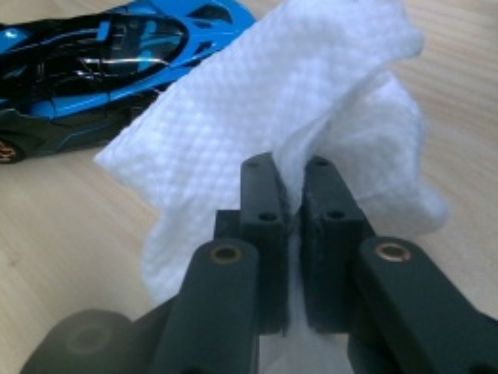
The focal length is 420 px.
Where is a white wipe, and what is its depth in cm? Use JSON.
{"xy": [296, 94], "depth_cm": 9.5}
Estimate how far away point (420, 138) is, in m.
0.098
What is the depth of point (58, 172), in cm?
17.8
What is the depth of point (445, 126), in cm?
14.5
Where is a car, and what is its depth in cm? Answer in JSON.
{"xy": [58, 79], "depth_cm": 16.5}
